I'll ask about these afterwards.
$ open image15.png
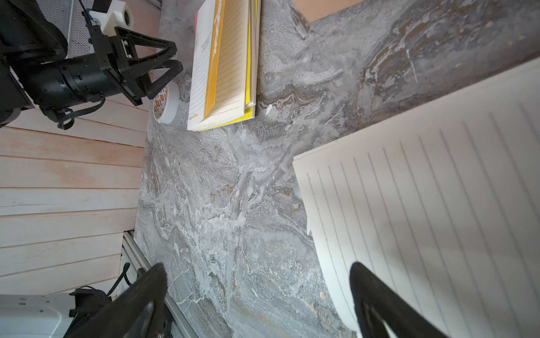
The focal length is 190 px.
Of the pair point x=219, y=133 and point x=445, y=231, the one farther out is point x=219, y=133.
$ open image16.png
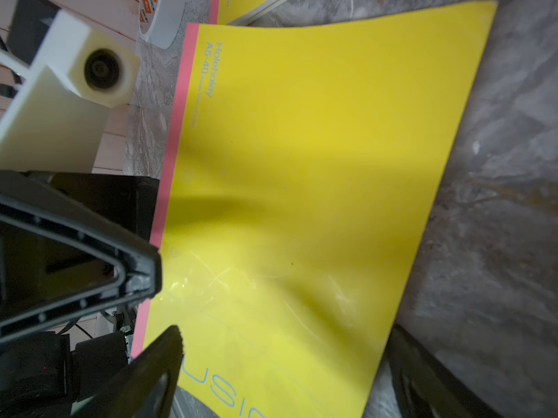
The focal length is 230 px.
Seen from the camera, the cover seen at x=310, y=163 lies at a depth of 0.11 m.
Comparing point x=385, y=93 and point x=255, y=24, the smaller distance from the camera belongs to point x=385, y=93.
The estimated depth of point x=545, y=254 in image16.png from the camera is 0.07 m.
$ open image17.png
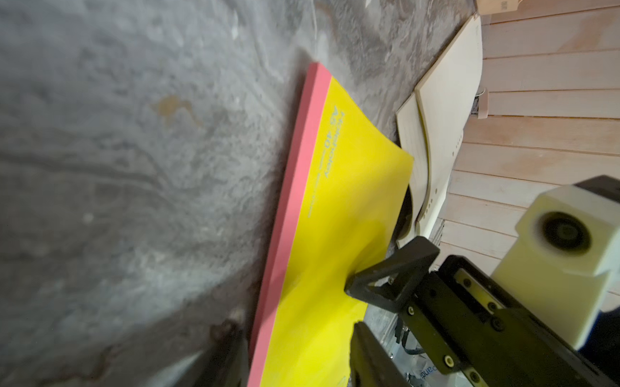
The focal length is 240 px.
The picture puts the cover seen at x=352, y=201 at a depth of 0.14 m.
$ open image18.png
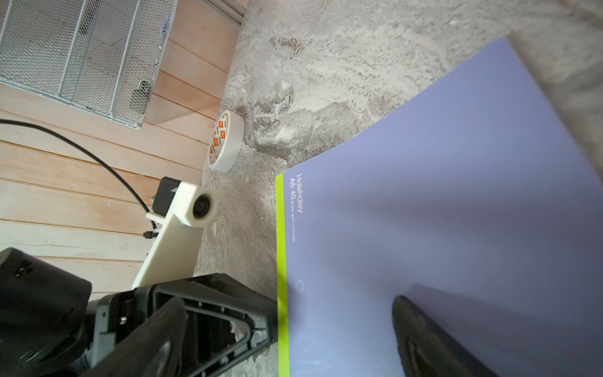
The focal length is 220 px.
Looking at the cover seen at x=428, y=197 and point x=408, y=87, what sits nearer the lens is the cover seen at x=428, y=197.
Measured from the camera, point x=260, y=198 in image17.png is 0.09 m away.
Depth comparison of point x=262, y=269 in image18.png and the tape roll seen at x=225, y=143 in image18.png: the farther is the tape roll seen at x=225, y=143 in image18.png.
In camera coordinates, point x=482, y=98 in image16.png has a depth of 0.08 m.
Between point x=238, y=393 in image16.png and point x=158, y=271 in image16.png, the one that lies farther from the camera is point x=238, y=393 in image16.png.
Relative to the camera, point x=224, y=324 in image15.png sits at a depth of 0.26 m.
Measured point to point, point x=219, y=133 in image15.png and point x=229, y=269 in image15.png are 0.19 m apart.
